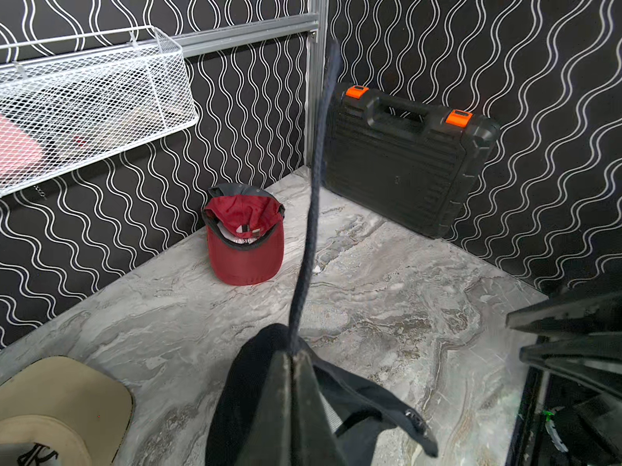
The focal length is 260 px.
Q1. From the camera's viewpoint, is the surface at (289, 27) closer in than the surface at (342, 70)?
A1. Yes

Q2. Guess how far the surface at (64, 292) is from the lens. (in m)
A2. 0.508

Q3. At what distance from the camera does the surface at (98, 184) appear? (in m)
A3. 0.470

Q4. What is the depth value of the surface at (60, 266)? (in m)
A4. 0.481

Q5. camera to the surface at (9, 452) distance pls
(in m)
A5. 0.308

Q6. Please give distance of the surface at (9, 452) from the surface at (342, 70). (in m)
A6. 0.905

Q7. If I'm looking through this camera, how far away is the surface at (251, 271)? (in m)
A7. 0.555

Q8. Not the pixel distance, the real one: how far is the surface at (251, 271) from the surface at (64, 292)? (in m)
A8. 0.384

